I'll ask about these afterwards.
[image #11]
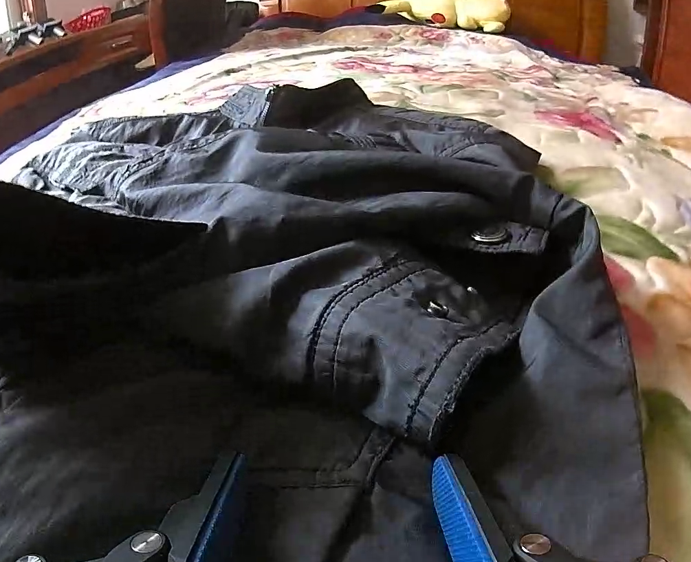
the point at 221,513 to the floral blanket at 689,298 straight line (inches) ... 9.7
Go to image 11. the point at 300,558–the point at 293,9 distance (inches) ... 79.8
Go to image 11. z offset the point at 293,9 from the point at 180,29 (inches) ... 16.7
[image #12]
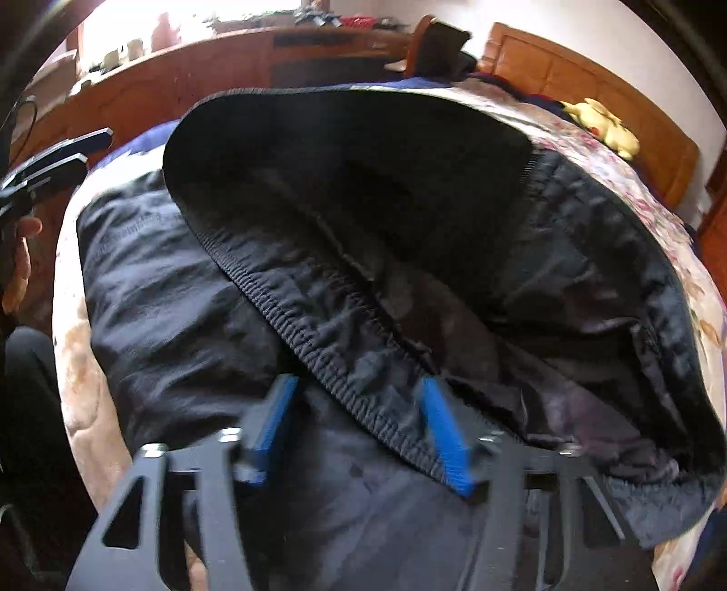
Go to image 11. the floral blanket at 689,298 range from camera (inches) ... 7.5
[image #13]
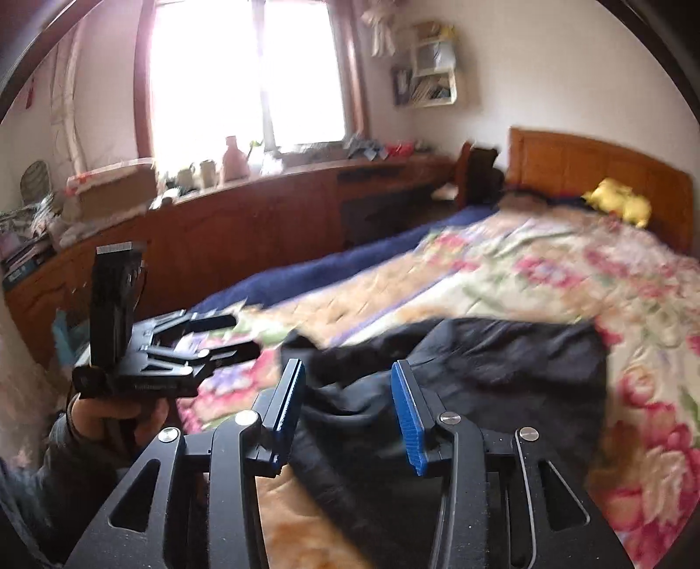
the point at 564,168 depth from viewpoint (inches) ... 46.0
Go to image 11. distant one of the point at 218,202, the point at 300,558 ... point at 218,202
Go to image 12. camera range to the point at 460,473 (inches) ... 2.7
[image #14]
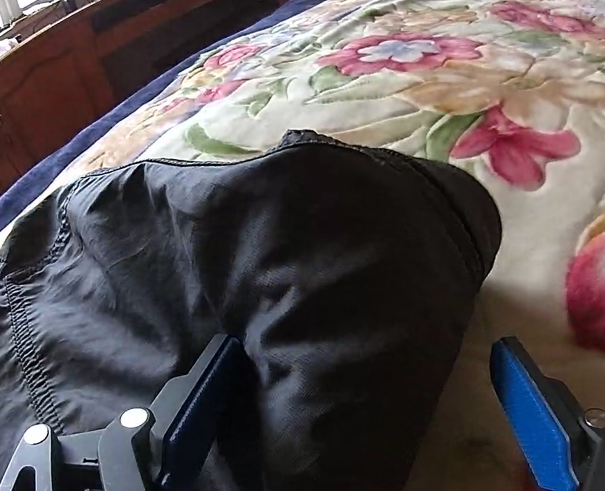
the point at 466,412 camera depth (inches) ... 4.9
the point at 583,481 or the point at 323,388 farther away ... point at 323,388
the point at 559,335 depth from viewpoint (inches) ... 5.2
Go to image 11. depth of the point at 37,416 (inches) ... 4.7
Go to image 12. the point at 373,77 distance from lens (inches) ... 49.6
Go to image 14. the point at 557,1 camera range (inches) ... 21.4
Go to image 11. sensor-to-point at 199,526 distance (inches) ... 2.9
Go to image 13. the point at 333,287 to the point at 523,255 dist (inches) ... 24.7
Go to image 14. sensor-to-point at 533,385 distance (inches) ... 3.1
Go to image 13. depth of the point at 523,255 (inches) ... 31.3
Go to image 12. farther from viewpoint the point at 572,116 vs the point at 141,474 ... point at 572,116
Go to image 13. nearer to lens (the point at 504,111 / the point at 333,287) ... point at 333,287
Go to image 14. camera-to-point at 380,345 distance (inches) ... 3.8
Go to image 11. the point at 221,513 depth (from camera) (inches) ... 3.2
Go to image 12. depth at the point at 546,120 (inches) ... 35.7
